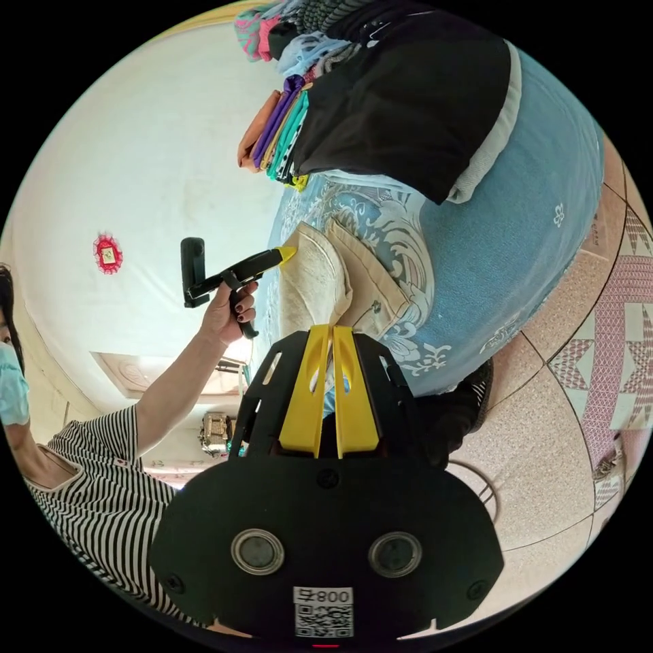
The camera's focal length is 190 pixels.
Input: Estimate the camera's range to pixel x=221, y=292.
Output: 25.5 centimetres
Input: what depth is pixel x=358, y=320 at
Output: 23.6 centimetres
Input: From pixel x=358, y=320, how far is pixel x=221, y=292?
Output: 20.3 centimetres
